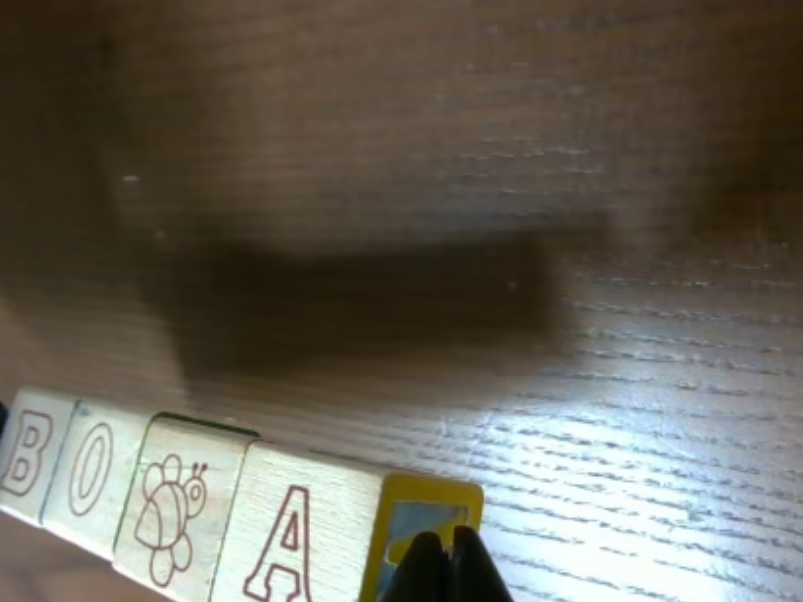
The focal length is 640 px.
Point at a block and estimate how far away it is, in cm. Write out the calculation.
Pixel: (40, 412)
Edges: (9, 512), (47, 390)
Size in the image = sqrt((47 - 9)^2 + (512 - 390)^2) = 128 px
Physical size: about 2.9 cm
Depth = focal length * physical size / size in the image = 640 * 2.9 / 128 = 14.5 cm
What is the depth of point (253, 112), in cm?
15.8
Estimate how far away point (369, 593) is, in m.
0.094
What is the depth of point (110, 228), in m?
0.190
